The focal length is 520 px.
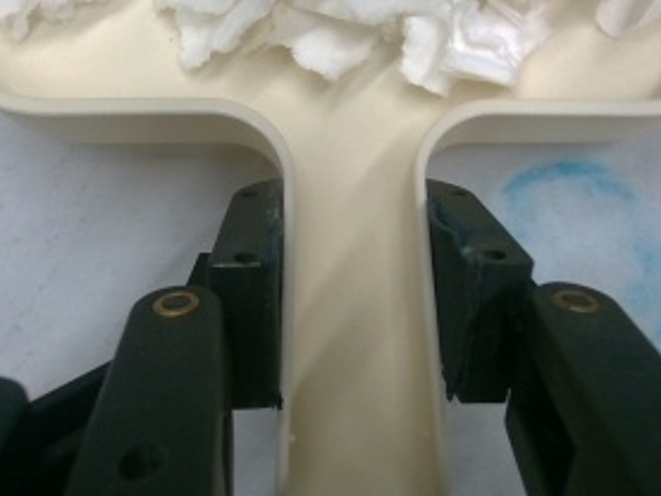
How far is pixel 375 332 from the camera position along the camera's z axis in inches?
3.82

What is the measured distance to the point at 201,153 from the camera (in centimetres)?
12.2

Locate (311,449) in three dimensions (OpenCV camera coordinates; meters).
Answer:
(-0.003, 0.036, 0.092)

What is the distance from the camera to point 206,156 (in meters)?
0.121

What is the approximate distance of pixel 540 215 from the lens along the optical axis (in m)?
0.122

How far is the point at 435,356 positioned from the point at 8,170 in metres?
0.109

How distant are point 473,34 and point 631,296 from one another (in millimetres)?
69

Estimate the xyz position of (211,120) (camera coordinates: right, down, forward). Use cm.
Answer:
(-2.1, -2.2, 9.1)

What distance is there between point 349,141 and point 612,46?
0.193 ft

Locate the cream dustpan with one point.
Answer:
(354,268)

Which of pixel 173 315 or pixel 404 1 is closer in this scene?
pixel 173 315

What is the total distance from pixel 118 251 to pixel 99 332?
19 millimetres

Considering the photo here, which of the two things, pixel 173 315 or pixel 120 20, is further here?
pixel 120 20

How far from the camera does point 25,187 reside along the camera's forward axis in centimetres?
12.3

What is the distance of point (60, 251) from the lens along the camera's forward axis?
4.76 inches

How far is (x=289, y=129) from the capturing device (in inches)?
4.20

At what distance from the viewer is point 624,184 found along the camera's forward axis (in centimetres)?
12.3
